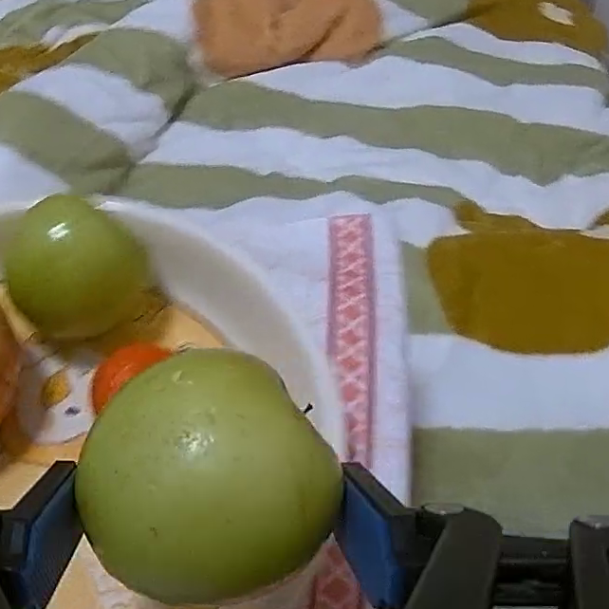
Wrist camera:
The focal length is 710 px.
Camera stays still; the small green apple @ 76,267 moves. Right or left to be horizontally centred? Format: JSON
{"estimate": "right"}
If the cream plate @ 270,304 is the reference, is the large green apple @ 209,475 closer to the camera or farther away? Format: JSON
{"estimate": "closer"}
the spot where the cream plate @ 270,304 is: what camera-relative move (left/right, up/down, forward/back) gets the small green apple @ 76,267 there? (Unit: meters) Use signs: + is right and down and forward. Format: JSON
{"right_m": 0.066, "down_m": 0.013, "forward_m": 0.007}
